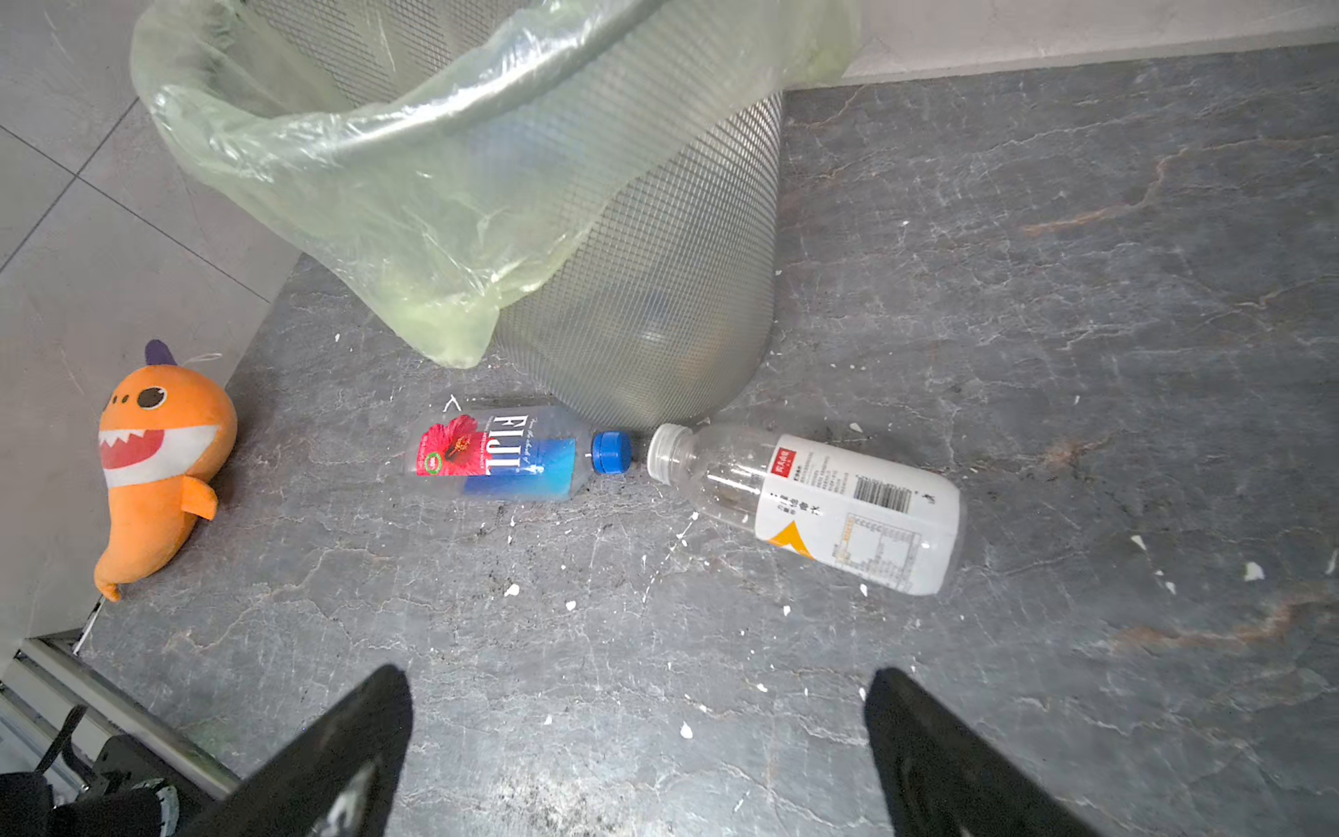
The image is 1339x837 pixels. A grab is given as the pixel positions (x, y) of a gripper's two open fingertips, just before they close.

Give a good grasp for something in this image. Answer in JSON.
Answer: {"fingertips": [[762, 555], [815, 437]]}

